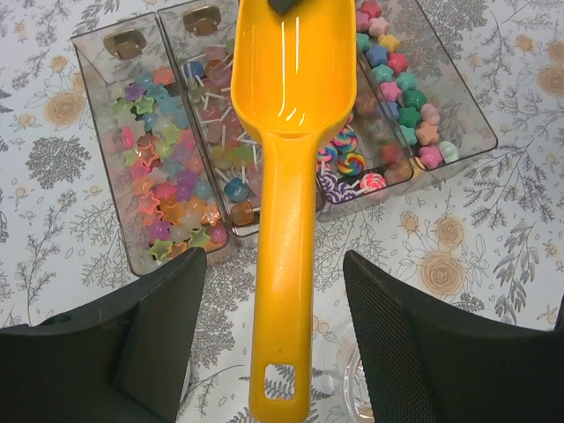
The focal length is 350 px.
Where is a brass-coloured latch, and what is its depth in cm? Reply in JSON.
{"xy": [200, 21], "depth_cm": 33.9}
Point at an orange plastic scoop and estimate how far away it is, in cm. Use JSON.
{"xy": [294, 65], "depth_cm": 18.4}
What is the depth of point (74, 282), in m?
0.312
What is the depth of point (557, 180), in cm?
34.5
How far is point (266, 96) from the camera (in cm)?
17.8
